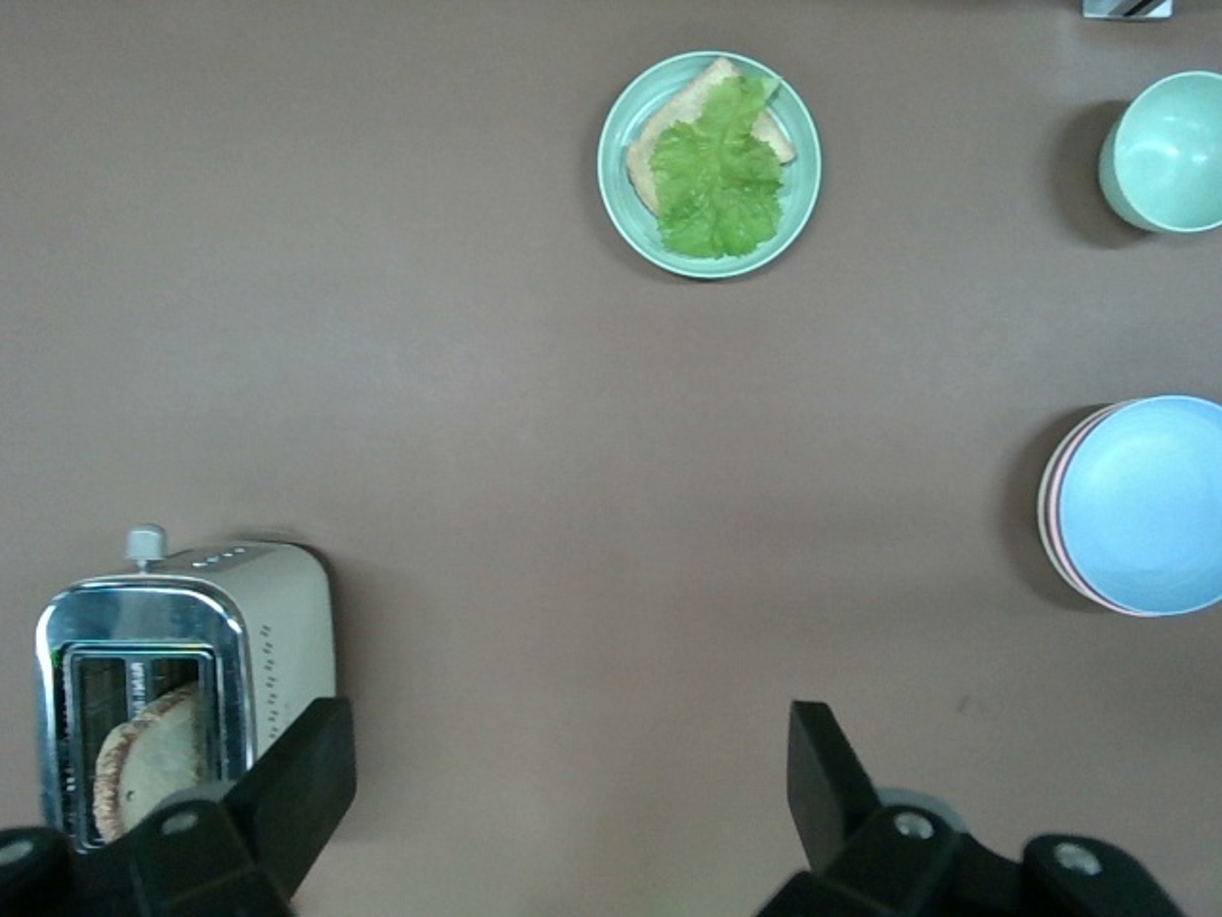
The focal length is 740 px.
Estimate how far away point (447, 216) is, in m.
0.677
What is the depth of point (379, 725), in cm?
70.4
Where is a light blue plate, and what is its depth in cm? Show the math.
Location: (646, 94)
Opposite edges: (709, 52), (709, 277)
Span in pixels = 277 - 52 = 225 px
Physical span ≈ 20.0 cm
Depth = focal length · physical span / span in pixels = 740 · 20.0 / 225 = 65.8 cm
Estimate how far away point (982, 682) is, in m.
0.709
